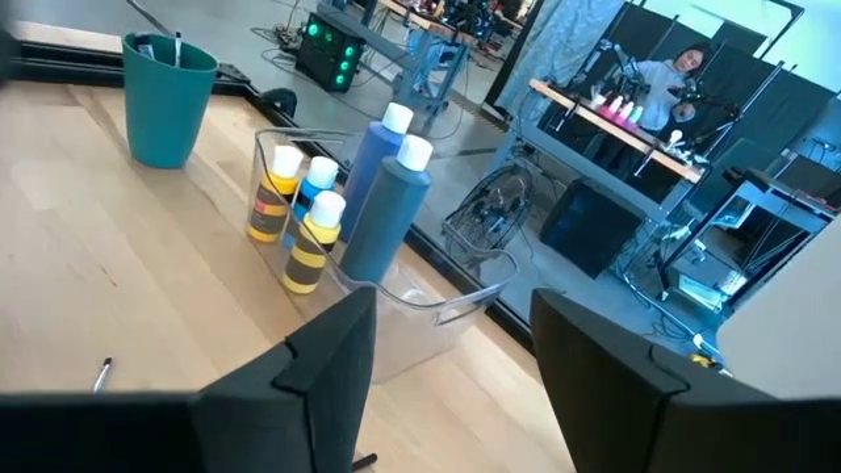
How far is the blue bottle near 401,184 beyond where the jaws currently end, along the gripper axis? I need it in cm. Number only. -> 27.6
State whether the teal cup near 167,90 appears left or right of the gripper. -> left
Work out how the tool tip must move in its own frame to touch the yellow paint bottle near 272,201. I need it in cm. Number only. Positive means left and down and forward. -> (15.2, 6.1, 30.1)
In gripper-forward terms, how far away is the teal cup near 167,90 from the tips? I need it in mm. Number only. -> 345
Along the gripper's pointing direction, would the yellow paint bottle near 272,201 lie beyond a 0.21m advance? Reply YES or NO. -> YES
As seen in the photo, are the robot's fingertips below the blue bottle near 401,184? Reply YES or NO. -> YES
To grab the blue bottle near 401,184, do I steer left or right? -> left
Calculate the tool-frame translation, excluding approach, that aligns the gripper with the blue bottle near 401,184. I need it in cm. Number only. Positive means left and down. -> (2.7, 3.8)
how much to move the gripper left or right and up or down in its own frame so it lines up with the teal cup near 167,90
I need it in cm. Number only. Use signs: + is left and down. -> (25.9, -4.1)
